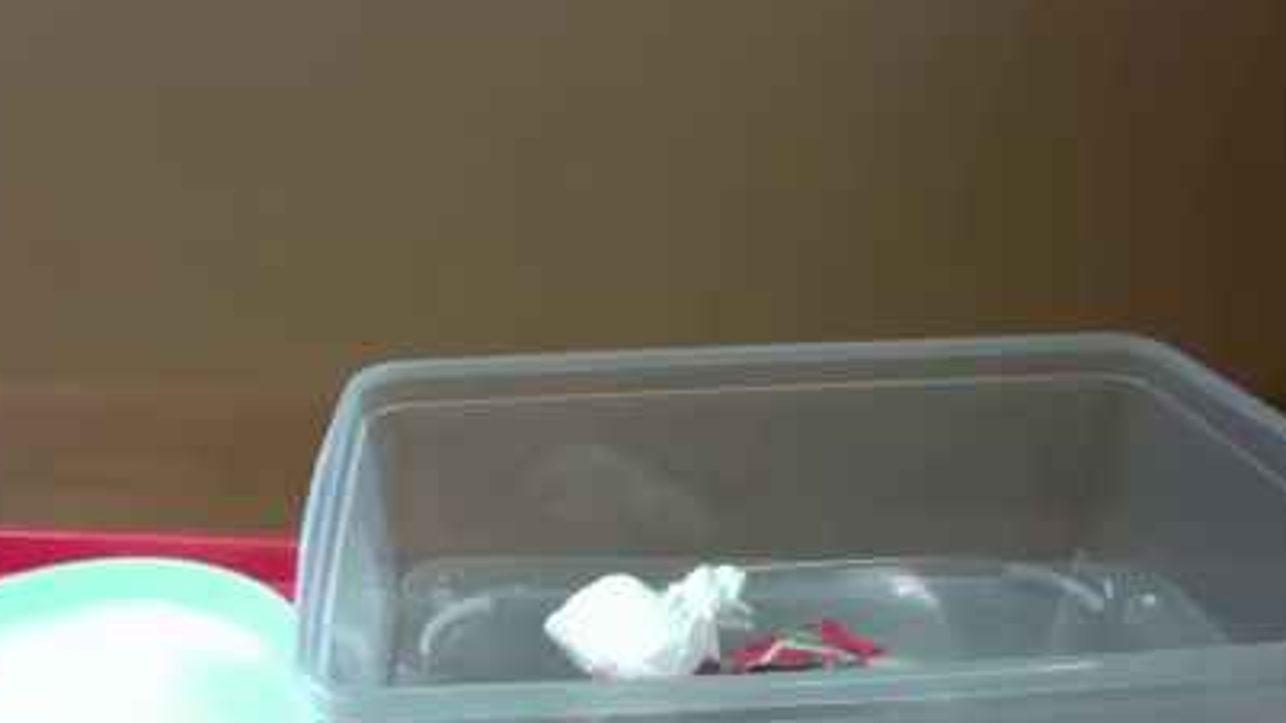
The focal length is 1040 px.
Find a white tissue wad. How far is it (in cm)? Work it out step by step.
Pixel: (635, 631)
Opposite edges: (549, 633), (749, 617)
Size in the image = √((749 - 549)² + (633 - 617)²) = 201 px
Real size ≈ 7.4 cm
Depth = focal length · real size / size in the image = 1040 · 7.4 / 201 = 38.3 cm
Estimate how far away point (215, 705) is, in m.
0.363
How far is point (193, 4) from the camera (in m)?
0.544
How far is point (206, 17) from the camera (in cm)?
54.6
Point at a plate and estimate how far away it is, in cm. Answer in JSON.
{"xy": [123, 657], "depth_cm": 38.6}
